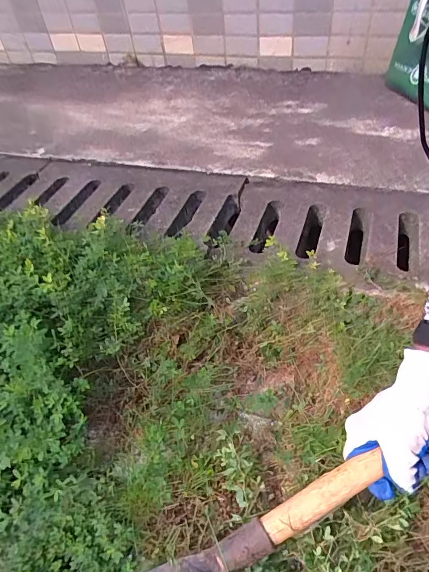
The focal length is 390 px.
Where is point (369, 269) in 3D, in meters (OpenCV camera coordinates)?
(0.251, -0.023, 0.622)

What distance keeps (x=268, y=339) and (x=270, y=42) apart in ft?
3.342

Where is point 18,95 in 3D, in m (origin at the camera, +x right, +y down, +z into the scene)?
(-0.577, -0.549, 1.286)

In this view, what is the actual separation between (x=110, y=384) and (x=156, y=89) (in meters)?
1.020

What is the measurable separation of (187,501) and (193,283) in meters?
0.292

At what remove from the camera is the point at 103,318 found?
563 mm

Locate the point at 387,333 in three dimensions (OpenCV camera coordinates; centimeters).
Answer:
(24.2, 6.8, 52.0)

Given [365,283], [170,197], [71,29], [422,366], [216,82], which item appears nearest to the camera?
[422,366]

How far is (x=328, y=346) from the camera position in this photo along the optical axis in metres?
0.519

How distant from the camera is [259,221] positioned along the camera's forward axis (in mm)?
771

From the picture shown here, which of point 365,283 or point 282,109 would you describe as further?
point 282,109

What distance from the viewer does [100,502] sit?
0.394 meters

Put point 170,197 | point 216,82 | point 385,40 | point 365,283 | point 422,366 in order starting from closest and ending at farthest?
point 422,366
point 365,283
point 170,197
point 385,40
point 216,82

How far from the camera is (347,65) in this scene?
45.41 inches

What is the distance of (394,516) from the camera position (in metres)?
0.321

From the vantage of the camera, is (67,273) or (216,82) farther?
(216,82)

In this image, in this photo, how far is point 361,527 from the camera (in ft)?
1.055

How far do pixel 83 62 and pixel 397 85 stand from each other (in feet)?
3.282

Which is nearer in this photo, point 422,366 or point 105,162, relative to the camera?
point 422,366

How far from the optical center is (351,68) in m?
1.156

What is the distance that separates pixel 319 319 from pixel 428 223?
32.2 cm

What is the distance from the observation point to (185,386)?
0.491 metres

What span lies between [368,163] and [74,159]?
69.8 centimetres
